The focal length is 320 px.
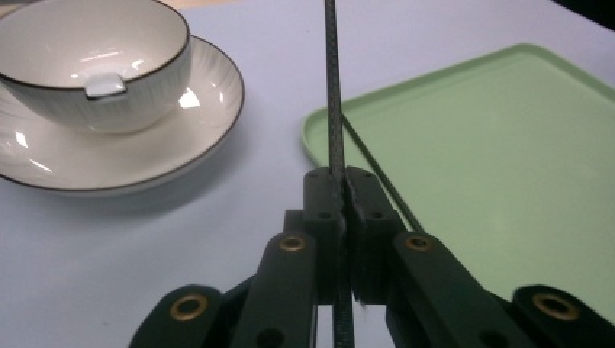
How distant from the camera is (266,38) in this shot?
1.160 ft

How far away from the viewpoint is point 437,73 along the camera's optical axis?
33.6cm

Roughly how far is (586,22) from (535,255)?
19.91 inches

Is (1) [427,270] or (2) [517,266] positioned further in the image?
(2) [517,266]

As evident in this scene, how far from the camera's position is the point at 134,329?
0.545ft

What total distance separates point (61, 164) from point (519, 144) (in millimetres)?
381

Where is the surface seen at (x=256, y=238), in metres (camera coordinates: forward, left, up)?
(0.208, 0.034, -0.042)

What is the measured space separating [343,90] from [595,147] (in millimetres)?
259

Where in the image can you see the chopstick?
(332,87)

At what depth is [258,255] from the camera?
0.201 metres

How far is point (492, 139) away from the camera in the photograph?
11.70 inches

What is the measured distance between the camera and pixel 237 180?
234mm

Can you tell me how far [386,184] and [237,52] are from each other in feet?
0.686

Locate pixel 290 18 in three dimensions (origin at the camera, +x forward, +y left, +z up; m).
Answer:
(0.389, 0.021, 0.194)

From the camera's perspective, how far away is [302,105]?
0.295m

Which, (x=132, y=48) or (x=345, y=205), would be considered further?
(x=132, y=48)

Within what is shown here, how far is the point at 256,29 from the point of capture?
1.185ft

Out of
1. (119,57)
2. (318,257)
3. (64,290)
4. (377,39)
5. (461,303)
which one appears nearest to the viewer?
(461,303)
